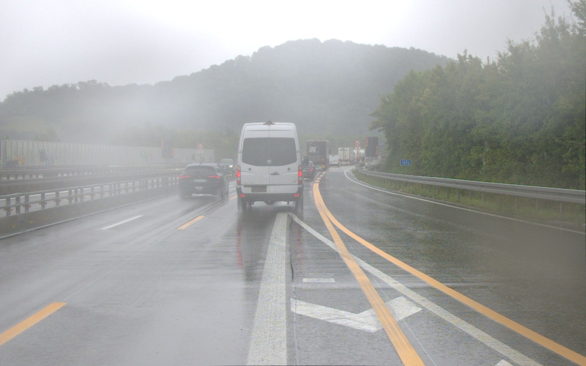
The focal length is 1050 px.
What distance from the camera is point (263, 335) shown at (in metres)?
9.22

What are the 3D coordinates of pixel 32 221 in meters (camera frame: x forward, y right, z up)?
(22.15, -5.48, -0.89)

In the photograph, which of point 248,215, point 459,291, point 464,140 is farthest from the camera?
point 464,140

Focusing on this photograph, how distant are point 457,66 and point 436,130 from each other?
31.2ft

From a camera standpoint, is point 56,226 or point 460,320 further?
point 56,226

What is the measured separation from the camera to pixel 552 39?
4147cm

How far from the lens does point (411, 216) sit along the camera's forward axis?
168 feet

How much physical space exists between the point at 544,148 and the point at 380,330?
3202cm

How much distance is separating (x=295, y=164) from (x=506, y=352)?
21628 millimetres

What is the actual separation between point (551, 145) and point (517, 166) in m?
6.12

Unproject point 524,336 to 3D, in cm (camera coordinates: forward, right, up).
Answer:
(914, 204, -137)

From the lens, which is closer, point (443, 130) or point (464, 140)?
point (464, 140)

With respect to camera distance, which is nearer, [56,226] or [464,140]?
[56,226]

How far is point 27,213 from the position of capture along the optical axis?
70.6 feet

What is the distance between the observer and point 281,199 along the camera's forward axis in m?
30.0

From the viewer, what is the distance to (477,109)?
53.6 meters

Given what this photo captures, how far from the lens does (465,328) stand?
9563 millimetres

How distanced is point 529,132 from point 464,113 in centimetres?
1499

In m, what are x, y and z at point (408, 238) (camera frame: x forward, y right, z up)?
(51.22, 5.75, -2.91)

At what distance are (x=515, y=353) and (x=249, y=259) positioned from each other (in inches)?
854

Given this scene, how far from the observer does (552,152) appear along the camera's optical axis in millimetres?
38700

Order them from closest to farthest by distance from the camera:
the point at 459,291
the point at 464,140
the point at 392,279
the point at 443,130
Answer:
1. the point at 459,291
2. the point at 392,279
3. the point at 464,140
4. the point at 443,130

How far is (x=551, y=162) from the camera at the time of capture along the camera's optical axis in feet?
127
